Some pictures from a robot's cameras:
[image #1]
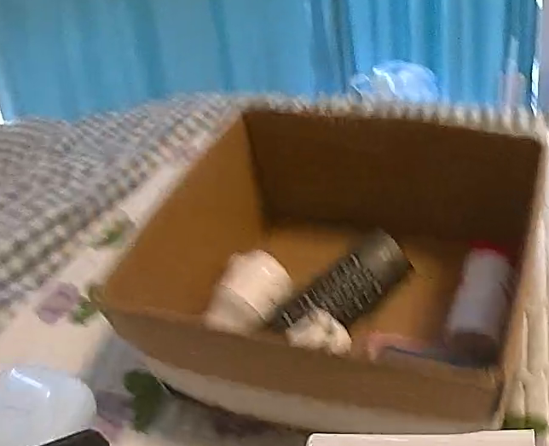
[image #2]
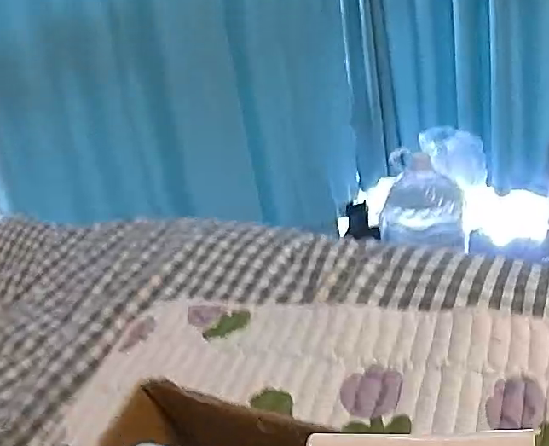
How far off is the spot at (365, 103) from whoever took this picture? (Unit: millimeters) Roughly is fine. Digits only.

2124

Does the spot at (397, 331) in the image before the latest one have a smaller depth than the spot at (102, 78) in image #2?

Yes

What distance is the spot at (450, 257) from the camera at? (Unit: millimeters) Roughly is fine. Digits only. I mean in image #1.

372

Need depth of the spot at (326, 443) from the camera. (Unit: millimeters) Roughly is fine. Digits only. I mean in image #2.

109

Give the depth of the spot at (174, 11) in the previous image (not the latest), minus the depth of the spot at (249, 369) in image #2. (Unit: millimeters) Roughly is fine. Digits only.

1062

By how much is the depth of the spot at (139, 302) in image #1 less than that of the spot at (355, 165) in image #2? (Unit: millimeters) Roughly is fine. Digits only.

1863

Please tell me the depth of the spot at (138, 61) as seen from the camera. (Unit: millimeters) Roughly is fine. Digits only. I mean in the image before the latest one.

1407

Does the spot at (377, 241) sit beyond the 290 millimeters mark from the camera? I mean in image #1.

Yes

